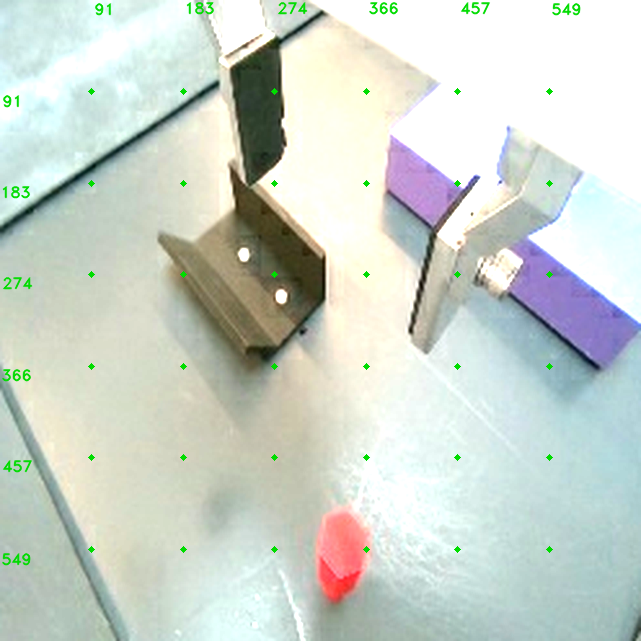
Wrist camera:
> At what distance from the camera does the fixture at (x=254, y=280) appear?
36.1 cm
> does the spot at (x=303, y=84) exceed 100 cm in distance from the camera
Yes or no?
no
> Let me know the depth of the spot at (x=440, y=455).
30.2 cm
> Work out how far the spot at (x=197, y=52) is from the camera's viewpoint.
47.9 cm
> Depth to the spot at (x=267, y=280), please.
36.1 cm
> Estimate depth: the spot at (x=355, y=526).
18.5 cm
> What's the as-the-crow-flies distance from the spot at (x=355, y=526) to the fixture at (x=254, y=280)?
21.5 cm
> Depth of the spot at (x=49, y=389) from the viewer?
32.2 cm
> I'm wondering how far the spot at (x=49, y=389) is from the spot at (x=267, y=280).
18.9 cm
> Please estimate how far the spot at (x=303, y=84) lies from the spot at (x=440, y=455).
37.0 cm
